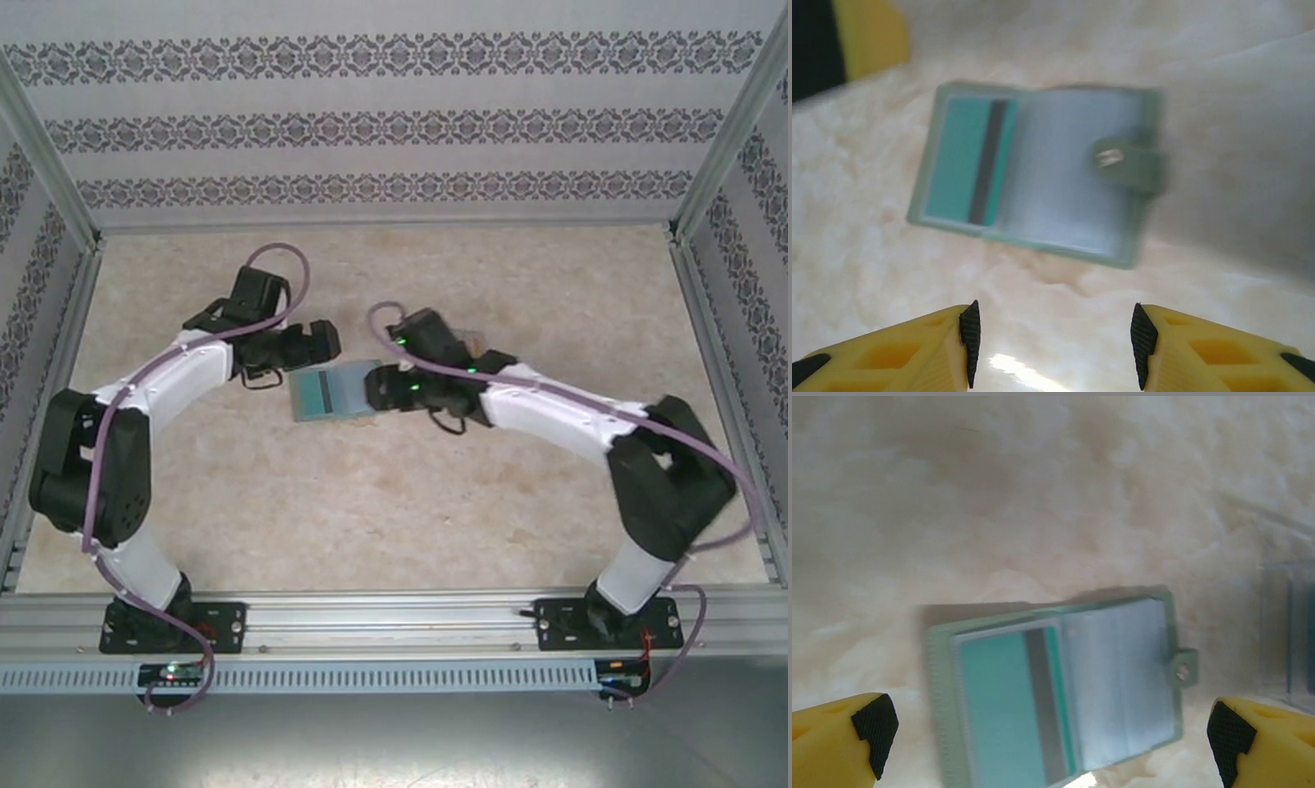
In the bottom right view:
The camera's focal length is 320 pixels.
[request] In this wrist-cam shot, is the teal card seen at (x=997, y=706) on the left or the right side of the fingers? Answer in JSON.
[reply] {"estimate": "left"}
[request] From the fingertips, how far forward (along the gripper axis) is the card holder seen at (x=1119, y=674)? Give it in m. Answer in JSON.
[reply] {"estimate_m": 0.088}
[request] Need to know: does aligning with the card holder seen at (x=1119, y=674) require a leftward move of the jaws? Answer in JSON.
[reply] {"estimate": false}
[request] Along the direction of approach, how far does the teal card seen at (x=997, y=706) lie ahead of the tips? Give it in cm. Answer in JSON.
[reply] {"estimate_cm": 5.3}
